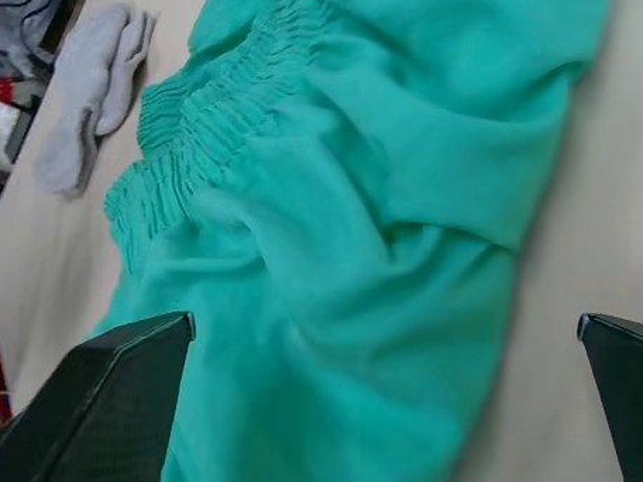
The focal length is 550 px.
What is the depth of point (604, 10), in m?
0.121
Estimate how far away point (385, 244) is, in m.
0.112
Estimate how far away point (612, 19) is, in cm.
12.1
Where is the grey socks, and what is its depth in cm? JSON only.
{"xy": [99, 79], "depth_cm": 43.9}
